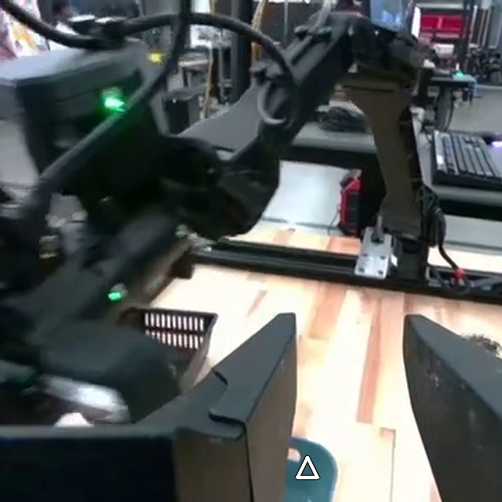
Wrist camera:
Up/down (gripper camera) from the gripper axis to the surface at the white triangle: Down
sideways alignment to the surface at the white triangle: Left 14 millimeters
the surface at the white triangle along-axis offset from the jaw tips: 195 millimeters
